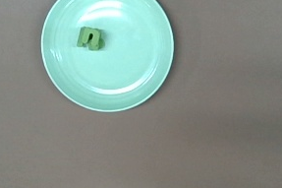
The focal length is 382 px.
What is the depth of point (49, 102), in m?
0.614
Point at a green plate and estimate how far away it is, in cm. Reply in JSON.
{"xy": [139, 71], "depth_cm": 59.4}
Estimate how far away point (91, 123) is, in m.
0.615
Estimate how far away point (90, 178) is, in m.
0.630
